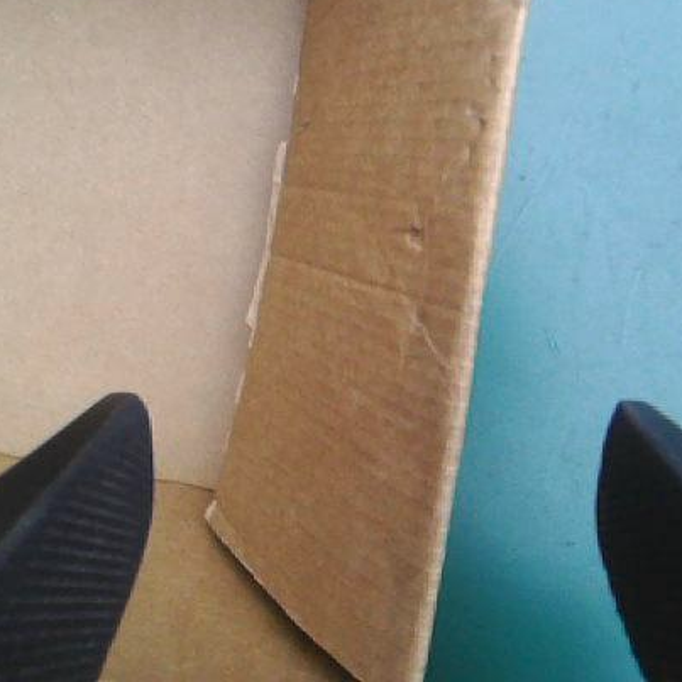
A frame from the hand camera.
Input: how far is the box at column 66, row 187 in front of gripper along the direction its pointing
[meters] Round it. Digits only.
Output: 0.16
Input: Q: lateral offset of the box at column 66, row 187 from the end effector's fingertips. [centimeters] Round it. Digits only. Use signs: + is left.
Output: +10
